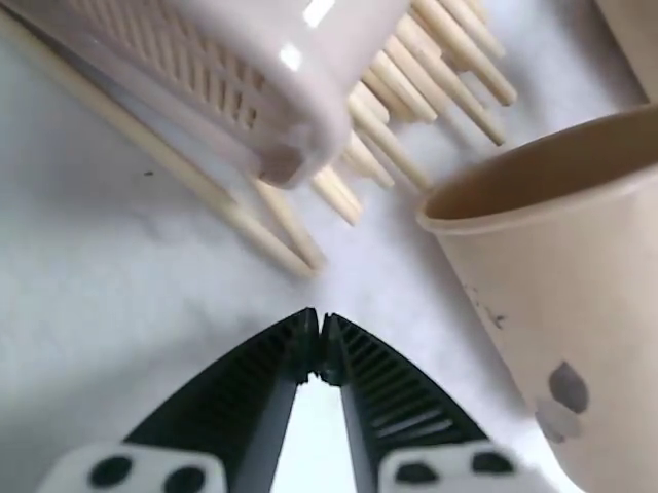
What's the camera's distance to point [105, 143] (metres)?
approx. 0.126 metres
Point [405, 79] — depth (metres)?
approx. 0.148 metres
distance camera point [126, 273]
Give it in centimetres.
approx. 12.7 centimetres
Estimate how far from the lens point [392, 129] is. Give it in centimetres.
approx. 15.5 centimetres
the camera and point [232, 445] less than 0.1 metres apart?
yes
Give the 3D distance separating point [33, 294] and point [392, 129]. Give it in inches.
approx. 4.6 inches
